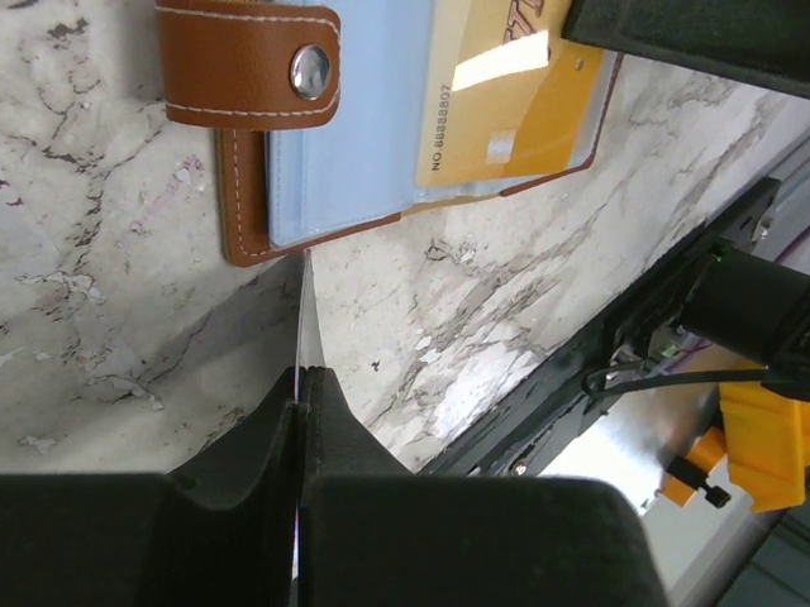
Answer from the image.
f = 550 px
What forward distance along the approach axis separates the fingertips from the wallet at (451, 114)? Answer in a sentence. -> To be level with the wallet at (451, 114), the gripper must still advance 0.053 meters.
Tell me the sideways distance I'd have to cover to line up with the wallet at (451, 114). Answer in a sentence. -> The side offset from the fingertips to the wallet at (451, 114) works out to 0.040 meters right.
